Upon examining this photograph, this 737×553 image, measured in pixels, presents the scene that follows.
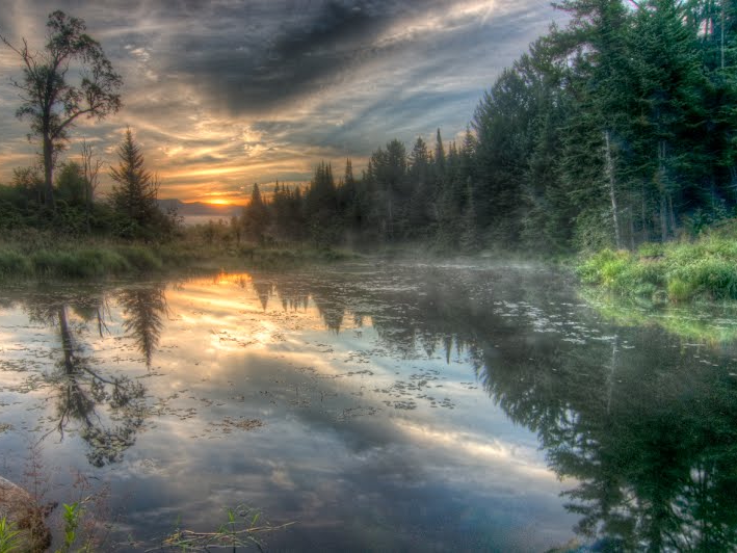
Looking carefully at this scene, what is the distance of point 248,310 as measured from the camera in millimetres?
12513

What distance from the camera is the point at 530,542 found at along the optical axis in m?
3.48

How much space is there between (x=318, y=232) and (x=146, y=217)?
143ft

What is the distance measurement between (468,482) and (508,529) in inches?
27.1

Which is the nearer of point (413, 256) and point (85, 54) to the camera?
point (85, 54)

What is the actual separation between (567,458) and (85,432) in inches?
198

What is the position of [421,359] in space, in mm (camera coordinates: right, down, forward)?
(894, 1474, 8313)

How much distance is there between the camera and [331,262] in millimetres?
36711

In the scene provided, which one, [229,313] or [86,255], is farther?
[86,255]

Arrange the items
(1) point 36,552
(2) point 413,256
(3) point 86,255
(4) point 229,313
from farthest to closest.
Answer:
1. (2) point 413,256
2. (3) point 86,255
3. (4) point 229,313
4. (1) point 36,552

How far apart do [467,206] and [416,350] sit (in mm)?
44089

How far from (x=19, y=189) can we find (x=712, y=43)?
47.5 metres

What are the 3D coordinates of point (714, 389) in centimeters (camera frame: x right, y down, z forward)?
(464, 154, 687)

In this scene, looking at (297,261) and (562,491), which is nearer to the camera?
(562,491)

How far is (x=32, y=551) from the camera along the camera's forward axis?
8.73 ft

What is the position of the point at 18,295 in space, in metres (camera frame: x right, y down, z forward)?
(-10.64, 0.59, 12.59)

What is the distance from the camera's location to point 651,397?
258 inches

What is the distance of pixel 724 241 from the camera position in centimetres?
1793

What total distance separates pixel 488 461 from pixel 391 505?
140 centimetres

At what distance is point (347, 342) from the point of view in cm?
931

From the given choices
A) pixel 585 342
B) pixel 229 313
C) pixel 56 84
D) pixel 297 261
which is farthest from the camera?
pixel 297 261

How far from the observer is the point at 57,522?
10.1 ft

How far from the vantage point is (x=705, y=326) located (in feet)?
36.0
